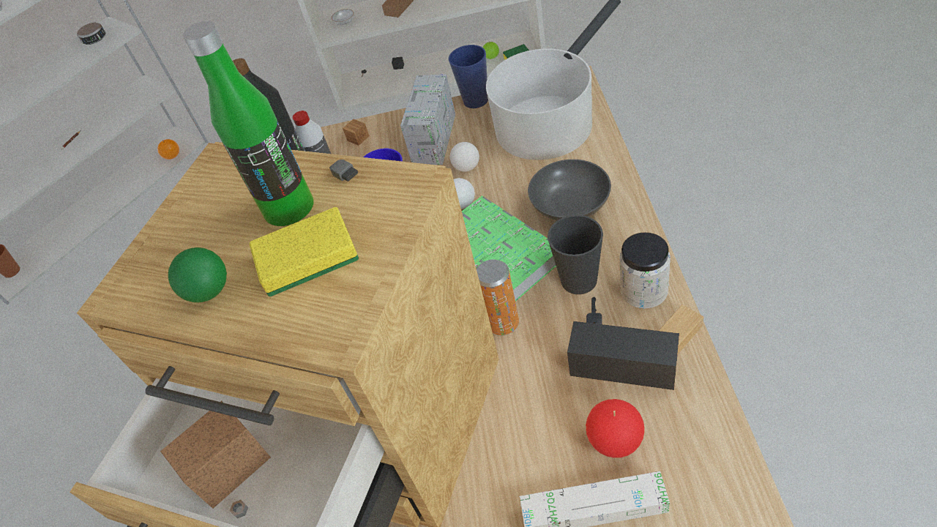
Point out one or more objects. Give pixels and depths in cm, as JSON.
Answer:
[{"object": "cup", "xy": [576, 241], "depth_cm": 118.6}, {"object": "can", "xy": [498, 296], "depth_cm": 108.3}]

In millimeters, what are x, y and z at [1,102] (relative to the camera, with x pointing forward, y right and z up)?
(2312, -1479, 508)

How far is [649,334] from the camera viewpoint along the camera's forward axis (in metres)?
1.044

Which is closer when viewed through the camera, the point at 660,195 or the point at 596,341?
the point at 596,341

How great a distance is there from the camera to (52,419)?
2.109 meters

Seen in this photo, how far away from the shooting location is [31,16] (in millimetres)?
3819

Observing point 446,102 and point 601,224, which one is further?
point 446,102

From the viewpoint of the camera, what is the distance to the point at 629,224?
1.269 metres

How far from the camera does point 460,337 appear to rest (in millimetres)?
950

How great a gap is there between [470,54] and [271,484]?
99.6cm

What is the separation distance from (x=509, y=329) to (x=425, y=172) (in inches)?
15.54

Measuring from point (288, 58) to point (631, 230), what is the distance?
2303mm

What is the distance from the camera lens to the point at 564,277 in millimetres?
1161

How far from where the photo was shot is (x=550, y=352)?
1.130m

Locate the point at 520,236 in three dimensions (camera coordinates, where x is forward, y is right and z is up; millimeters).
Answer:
(1250, 90, 46)

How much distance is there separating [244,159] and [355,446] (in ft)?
1.048

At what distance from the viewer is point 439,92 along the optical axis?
143.0cm

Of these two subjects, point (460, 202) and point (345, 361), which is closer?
point (345, 361)
